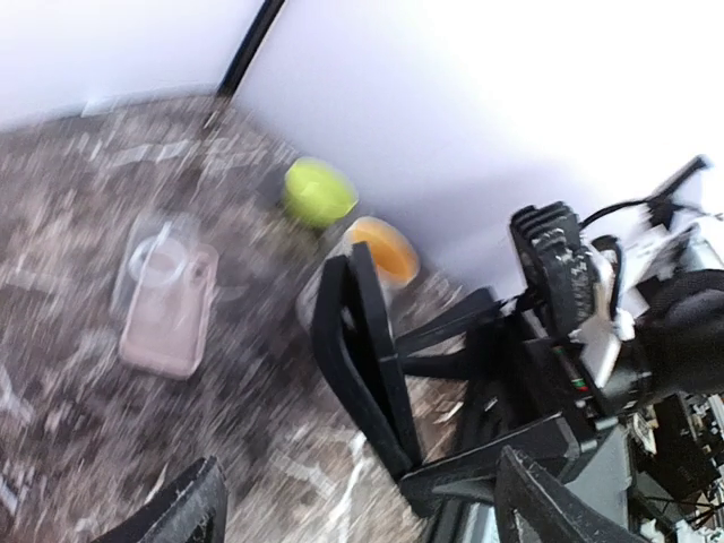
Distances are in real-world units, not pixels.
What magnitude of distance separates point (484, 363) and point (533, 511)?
15.7cm

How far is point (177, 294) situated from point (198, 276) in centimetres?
3.7

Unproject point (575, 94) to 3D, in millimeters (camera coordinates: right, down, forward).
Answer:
(390, -313, 554)

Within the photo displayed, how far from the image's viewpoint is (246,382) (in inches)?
14.10

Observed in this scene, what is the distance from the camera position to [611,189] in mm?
595

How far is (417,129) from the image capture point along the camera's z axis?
27.52 inches

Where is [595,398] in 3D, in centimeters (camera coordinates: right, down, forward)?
(11.0, 5.7, 14.6)

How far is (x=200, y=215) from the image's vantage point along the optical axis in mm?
473

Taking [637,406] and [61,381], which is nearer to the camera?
[637,406]

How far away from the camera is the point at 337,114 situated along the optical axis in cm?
74.5

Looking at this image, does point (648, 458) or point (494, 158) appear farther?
point (648, 458)

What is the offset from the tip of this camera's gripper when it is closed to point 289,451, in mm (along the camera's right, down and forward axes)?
(-62, 112, 240)

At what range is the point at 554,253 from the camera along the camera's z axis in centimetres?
12.9

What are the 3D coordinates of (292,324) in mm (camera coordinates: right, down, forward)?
(-69, 58, 442)

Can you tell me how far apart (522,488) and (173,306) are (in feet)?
1.185

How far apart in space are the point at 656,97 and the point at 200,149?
2.583 feet

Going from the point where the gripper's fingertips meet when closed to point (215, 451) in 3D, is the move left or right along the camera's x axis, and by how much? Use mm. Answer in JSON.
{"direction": "left", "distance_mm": 119}

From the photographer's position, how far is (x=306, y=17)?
67.5 centimetres

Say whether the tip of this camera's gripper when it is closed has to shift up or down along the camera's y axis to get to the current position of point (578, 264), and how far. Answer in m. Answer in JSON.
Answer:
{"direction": "up", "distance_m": 0.057}

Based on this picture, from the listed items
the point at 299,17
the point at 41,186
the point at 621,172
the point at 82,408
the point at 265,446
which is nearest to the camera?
the point at 82,408

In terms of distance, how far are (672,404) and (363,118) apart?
362.2 centimetres

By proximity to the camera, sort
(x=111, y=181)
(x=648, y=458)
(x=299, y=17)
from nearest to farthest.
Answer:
(x=111, y=181) < (x=299, y=17) < (x=648, y=458)

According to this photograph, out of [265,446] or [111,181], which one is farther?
[111,181]

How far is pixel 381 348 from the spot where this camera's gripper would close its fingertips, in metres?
0.050

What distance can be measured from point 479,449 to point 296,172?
1.680 feet

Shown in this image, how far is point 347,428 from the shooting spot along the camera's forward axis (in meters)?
0.386

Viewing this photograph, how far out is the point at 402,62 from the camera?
65.3 centimetres
